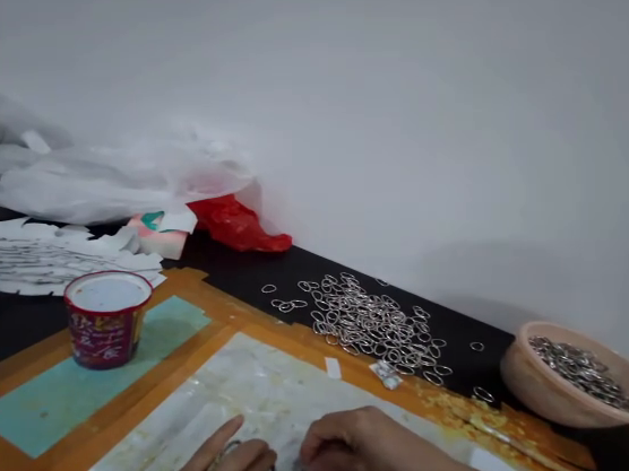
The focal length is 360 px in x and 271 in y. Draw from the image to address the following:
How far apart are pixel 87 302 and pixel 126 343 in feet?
0.27

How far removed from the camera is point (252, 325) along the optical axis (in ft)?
1.59

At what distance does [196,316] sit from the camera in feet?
1.53

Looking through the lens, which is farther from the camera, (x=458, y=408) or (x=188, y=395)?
(x=458, y=408)

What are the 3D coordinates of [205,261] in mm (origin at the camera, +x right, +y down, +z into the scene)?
(-184, 57, 587)

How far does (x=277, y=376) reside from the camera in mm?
416

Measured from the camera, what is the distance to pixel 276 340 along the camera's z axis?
471 mm

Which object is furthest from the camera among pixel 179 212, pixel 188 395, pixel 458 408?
pixel 179 212

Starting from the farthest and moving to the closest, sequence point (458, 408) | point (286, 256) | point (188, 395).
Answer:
1. point (286, 256)
2. point (458, 408)
3. point (188, 395)

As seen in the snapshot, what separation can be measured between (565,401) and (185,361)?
46.5 cm

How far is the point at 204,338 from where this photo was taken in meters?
0.43

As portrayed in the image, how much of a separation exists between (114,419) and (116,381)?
0.05 m

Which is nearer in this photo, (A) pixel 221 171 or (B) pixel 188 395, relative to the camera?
(B) pixel 188 395

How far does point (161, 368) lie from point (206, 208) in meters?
0.37

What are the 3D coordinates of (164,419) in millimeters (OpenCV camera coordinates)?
(-145, 237, 327)

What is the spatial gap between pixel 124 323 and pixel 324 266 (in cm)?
43.8

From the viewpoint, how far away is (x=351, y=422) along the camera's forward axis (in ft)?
0.95

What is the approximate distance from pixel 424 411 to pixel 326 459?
0.18 metres

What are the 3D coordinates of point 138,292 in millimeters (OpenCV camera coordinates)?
(-168, 72, 324)

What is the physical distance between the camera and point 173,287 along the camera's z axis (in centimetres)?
51.4

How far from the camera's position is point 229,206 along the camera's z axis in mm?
638

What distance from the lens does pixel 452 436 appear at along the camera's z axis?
1.354 ft
